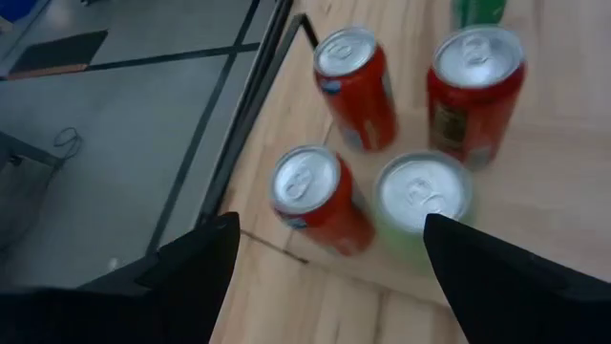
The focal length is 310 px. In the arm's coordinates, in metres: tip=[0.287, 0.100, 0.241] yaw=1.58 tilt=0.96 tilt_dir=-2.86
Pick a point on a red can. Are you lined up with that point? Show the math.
Red can: at (350, 72)
Spot straight below the gripper: (408, 317)
Error right in the image ≈ -0.001 m
Error up in the image ≈ 0.160 m
Image right, in the arm's axes = (cos(yaw), sin(yaw)) = (cos(1.58), sin(1.58)) = (-0.009, 1.000)
Image up, in the arm's axes = (-sin(yaw), cos(yaw)) = (-1.000, -0.009)
Move = error right · image right + error up · image up = -0.001 · (-0.009, 1.000) + 0.160 · (-1.000, -0.009) = (-0.160, -0.002) m
Target = tip + move = (0.287, 0.100) + (-0.160, -0.002) = (0.127, 0.098) m
Length of the move = √((-0.160)² + (-0.002)²) = 0.160 m
Lined up (within 0.02 m)? 0.160 ≥ 0.02, so no
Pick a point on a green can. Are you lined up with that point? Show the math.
Green can: at (475, 14)
Spot straight below the gripper: (408, 317)
Error right in the image ≈ 0.145 m
Error up in the image ≈ 0.337 m
Image right, in the arm's axes = (cos(yaw), sin(yaw)) = (cos(1.58), sin(1.58)) = (-0.009, 1.000)
Image up, in the arm's axes = (-sin(yaw), cos(yaw)) = (-1.000, -0.009)
Move = error right · image right + error up · image up = 0.145 · (-0.009, 1.000) + 0.337 · (-1.000, -0.009) = (-0.338, 0.142) m
Target = tip + move = (0.287, 0.100) + (-0.338, 0.142) = (-0.051, 0.242) m
Length of the move = √((-0.338)² + 0.142²) = 0.367 m
Lined up (within 0.02 m)? 0.367 ≥ 0.02, so no
